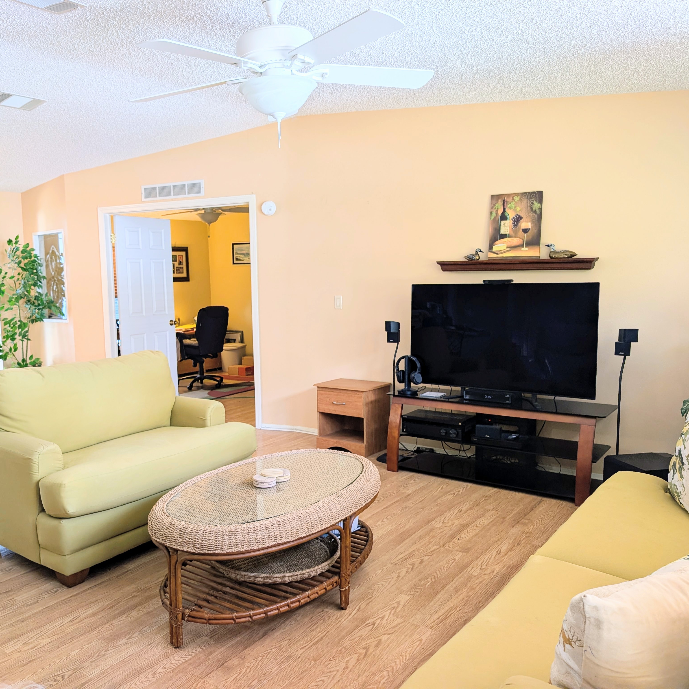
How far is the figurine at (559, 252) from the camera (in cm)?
432.0
